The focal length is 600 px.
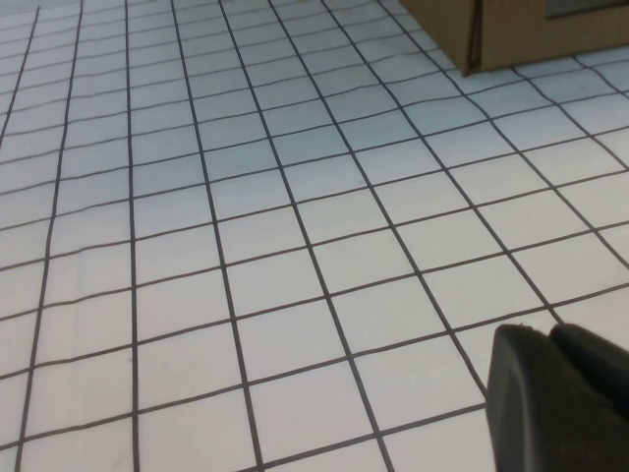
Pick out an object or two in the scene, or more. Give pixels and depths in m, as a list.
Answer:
- box [511, 29]: 0.431 m

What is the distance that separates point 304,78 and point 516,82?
6.42 inches

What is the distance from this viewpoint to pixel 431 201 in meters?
0.351

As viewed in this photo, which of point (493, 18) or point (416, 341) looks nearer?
point (416, 341)

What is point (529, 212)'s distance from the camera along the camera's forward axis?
0.333m

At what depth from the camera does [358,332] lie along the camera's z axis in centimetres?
28.5

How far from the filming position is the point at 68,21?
2.123 feet

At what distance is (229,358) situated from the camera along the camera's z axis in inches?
11.14

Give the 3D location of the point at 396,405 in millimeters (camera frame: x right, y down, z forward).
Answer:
(34, 69, 254)

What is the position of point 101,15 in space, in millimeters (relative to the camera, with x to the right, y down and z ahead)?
(-231, -244, 648)

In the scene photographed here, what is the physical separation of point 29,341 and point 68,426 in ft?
0.204

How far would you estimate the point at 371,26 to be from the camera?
0.544 meters

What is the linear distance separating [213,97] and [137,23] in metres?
0.204

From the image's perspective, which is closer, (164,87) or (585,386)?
(585,386)

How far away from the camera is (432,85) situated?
451 mm

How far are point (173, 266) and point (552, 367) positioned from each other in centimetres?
26.9

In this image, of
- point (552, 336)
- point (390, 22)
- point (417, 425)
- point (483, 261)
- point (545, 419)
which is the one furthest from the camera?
point (390, 22)

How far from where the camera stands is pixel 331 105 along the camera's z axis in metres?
0.447
